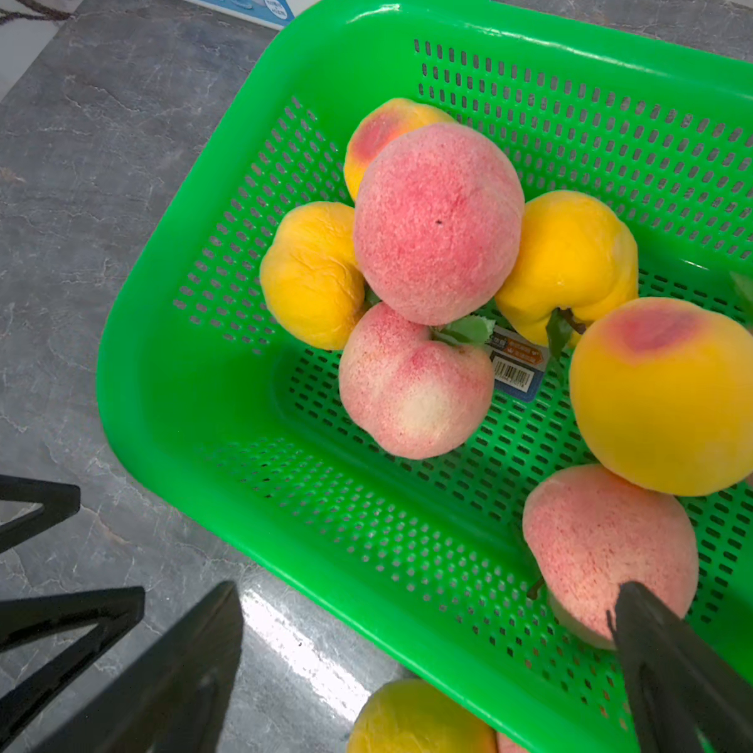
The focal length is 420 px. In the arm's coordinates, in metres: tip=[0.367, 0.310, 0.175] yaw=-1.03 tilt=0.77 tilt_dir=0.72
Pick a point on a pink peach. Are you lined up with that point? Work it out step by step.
Pink peach: at (606, 547)
Spot straight below the gripper: (465, 549)
Error right in the image: about 0.060 m
Error up in the image: about 0.007 m
Image right, in the arm's axes = (cos(yaw), sin(yaw)) = (cos(-1.03), sin(-1.03)) = (0.515, -0.857)
Image up, in the arm's axes = (-sin(yaw), cos(yaw)) = (0.857, 0.515)
Move = error right * image right + error up * image up = 0.060 * (0.515, -0.857) + 0.007 * (0.857, 0.515) = (0.037, -0.048) m
New position = tip + move = (0.367, 0.310) + (0.037, -0.048) = (0.404, 0.262) m
Distance to move = sqrt(0.037^2 + (-0.048)^2) = 0.061 m
Lined up (within 0.02 m)? 0.061 >= 0.02, so no
